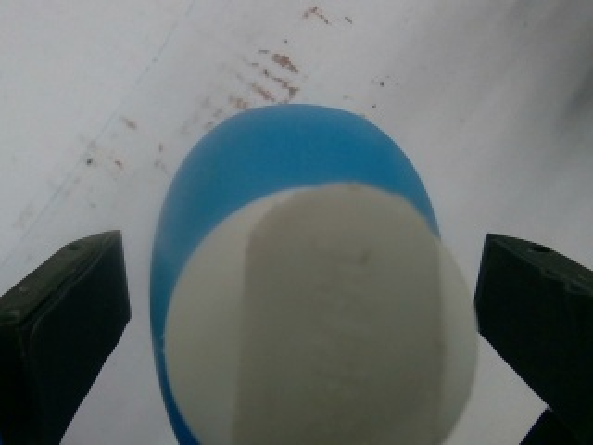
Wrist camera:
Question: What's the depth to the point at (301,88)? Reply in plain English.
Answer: Its depth is about 22.5 cm.

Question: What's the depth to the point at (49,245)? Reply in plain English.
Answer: Its depth is about 21.3 cm.

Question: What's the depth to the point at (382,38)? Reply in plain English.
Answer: Its depth is about 22.9 cm.

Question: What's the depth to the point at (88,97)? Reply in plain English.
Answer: Its depth is about 21.5 cm.

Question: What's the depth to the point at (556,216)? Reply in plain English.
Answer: Its depth is about 24.0 cm.

